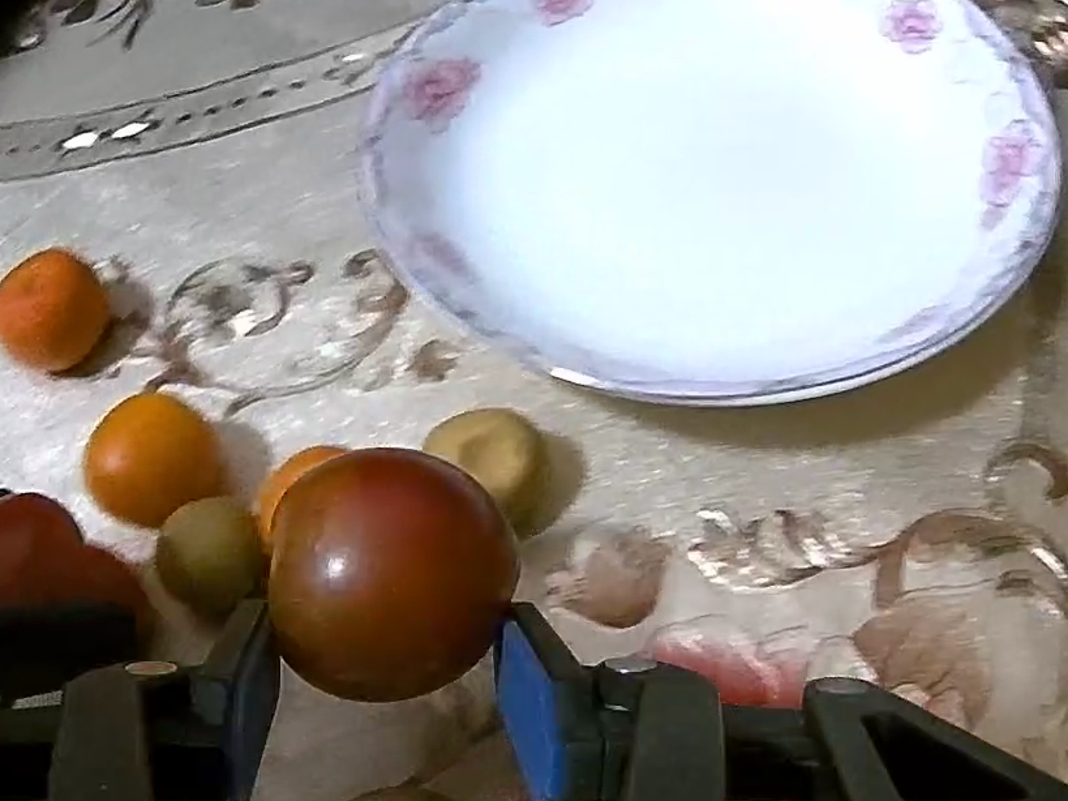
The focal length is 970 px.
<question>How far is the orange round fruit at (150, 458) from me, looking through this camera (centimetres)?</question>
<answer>21.7 centimetres</answer>
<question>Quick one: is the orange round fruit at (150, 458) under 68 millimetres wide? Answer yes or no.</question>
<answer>yes</answer>
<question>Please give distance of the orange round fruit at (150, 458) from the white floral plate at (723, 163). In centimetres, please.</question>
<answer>16.8 centimetres</answer>
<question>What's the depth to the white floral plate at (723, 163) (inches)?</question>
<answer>9.8 inches</answer>
